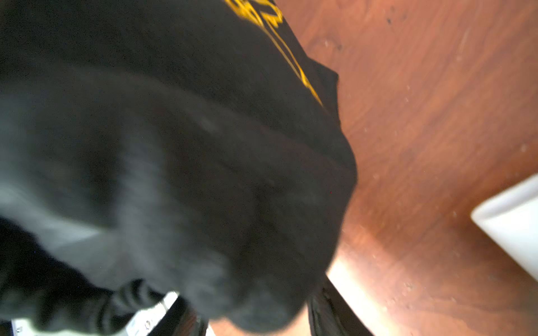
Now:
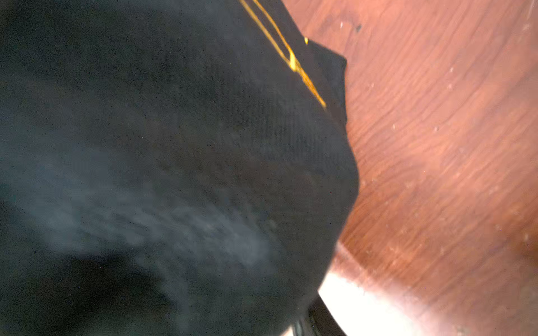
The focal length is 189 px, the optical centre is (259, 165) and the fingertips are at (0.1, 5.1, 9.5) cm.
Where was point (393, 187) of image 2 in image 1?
[364, 178]
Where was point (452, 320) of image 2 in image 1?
[404, 279]
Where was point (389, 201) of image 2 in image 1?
[360, 189]
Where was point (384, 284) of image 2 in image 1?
[356, 256]
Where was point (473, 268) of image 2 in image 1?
[420, 239]
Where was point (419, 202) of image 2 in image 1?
[383, 190]
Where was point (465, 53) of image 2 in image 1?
[418, 75]
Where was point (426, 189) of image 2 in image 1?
[388, 180]
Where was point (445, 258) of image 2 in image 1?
[400, 233]
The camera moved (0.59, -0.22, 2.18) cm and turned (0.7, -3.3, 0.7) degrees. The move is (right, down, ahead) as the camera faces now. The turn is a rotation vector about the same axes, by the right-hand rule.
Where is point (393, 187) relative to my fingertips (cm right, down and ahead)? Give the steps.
Match in image 1: (364, 178)
Lens distortion: small
With the camera's turn undone = (364, 178) rotated by (-0.7, 3.3, -0.7) degrees = (379, 179)
Disparity in x = 379 − 393 = -14 px
Pixels from centre = 379 − 259 = 120 px
Depth = (focal length × move right − pixels from centre × move ahead) ÷ disparity = (189 × 0.59 − 120 × 2.18) ÷ (-14) = (111.51 − 261.6) ÷ (-14) = -150.09 ÷ (-14) = 10.7 cm
Right of the camera = (x − centre x) × depth ÷ focal length = (393 − 259) × 10.7 ÷ 189 = 7.6 cm
Down from the camera = (y − centre y) × depth ÷ focal length = (187 − 165) × 10.7 ÷ 189 = 1.2 cm
From the fingertips = (right, down, depth) − fingertips = (7.6, 1.2, 10.7) − (0.1, 5.1, 9.5) = (7.5, -3.9, 1.2) cm
Between the fingers? no
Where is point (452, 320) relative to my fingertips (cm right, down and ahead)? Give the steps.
Match in image 1: (404, 279)
Lens distortion: small
With the camera's turn undone = (404, 279) rotated by (-0.7, 3.3, -0.7) degrees = (425, 286)
Disparity in y = 286 − 320 = -34 px
Pixels from centre = 286 − 165 = 121 px
Depth = (focal length × move down − pixels from centre × move ahead) ÷ disparity = (189 × (-0.22) − 121 × 2.18) ÷ (-34) = (-41.58 − 263.78) ÷ (-34) = -305.36 ÷ (-34) = 9.0 cm
Right of the camera ≈ 9.2 cm
Down from the camera ≈ 6.9 cm
From the fingertips = (right, down, depth) − fingertips = (9.2, 6.9, 9.0) − (0.1, 5.1, 9.5) = (9.1, 1.8, -0.5) cm
Between the fingers? no
